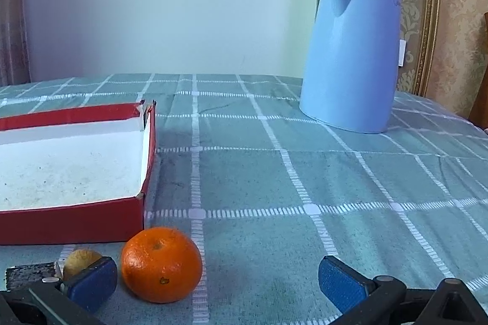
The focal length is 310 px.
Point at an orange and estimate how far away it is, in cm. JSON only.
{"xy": [160, 261], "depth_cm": 15.5}
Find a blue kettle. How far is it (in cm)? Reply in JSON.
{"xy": [350, 74], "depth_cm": 38.7}
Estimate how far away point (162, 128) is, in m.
0.38
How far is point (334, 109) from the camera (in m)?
0.42
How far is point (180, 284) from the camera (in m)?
0.16
